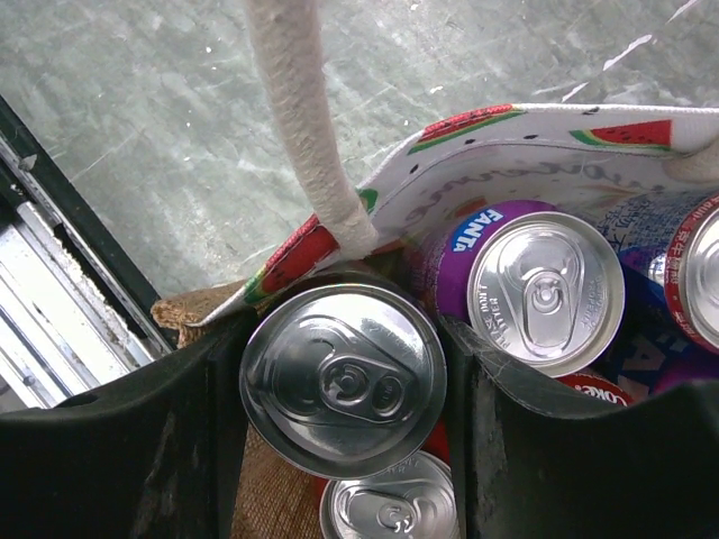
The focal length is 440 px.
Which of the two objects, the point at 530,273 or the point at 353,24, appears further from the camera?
the point at 353,24

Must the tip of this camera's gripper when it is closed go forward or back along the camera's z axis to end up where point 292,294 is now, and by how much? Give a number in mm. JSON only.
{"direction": "back", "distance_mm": 29}

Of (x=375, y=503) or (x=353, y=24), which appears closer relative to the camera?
(x=375, y=503)

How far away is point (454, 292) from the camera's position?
146 millimetres

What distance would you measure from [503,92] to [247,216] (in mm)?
164

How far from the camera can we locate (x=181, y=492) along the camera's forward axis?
0.086 metres

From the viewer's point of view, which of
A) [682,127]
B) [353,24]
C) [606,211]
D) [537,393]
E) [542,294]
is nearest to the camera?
[537,393]

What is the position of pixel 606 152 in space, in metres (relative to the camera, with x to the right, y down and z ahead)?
(0.073, -0.035, 0.135)

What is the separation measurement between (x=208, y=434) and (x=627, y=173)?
145 millimetres

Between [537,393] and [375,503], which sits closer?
[537,393]

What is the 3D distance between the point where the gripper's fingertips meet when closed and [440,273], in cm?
3.1

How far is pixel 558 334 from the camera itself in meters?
0.144

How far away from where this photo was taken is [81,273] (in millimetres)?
273

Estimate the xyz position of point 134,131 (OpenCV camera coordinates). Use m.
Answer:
(-0.140, -0.080, 0.262)

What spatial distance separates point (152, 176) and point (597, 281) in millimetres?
245

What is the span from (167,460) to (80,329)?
0.245 metres

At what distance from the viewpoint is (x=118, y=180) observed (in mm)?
266

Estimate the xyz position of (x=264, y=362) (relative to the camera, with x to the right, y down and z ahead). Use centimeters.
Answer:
(-2.7, 2.5, 11.7)

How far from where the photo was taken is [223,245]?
0.874 ft

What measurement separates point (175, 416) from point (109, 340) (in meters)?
0.233

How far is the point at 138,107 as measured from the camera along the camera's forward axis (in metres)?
0.261

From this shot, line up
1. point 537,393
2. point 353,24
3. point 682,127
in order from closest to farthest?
point 537,393 < point 682,127 < point 353,24

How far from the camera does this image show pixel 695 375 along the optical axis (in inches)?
5.94

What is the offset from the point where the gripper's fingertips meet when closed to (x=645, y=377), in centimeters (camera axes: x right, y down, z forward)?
(10.9, 2.6, 1.8)

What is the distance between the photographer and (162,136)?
0.262 m

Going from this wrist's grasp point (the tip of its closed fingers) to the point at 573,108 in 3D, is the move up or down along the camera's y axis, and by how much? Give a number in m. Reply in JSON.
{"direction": "up", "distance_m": 0.059}

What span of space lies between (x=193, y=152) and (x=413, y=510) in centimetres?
22.3
